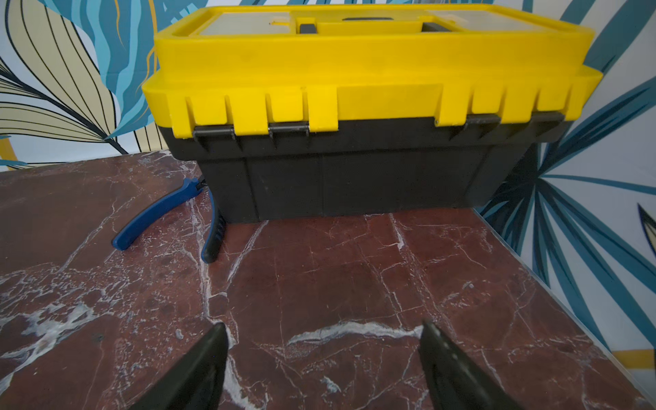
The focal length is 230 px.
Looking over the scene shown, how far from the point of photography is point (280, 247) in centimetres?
26.0

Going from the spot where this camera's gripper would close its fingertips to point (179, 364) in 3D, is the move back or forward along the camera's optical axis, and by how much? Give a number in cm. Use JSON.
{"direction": "back", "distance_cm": 2.4}

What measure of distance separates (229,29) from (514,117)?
23.5 centimetres

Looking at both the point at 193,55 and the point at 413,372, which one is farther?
the point at 413,372

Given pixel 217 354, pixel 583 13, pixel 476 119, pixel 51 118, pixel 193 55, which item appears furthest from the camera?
pixel 51 118

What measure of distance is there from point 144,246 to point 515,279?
0.399 metres

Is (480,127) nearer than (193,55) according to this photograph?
No

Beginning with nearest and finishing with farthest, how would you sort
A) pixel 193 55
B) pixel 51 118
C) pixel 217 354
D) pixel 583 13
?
pixel 217 354, pixel 193 55, pixel 583 13, pixel 51 118

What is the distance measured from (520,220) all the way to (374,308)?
0.235m

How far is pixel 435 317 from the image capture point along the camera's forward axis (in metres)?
0.210

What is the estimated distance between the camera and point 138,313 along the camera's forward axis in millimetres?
212

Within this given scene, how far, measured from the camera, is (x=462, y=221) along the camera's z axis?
28.5 cm

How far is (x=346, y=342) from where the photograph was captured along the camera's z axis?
0.196 metres

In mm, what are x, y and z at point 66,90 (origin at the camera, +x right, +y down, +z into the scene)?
(-376, -153, 337)

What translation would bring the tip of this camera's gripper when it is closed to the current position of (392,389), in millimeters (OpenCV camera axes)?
(53, 82, 80)

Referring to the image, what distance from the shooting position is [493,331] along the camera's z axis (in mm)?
203

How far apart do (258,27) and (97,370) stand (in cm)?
28.6

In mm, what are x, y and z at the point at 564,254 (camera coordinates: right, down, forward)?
(272, 55, 258)

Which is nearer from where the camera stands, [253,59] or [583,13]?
[253,59]

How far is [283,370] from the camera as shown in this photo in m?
0.183

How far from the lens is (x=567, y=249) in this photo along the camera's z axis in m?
0.255

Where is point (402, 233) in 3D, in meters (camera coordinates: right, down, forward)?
(0.095, 0.035, 0.273)

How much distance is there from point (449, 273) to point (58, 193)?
50.5cm

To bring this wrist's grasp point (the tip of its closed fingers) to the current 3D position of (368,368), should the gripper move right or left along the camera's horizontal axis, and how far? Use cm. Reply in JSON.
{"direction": "right", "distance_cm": 3.7}

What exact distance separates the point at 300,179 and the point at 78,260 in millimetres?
254

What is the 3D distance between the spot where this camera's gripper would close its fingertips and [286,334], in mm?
124

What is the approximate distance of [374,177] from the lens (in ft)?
0.788
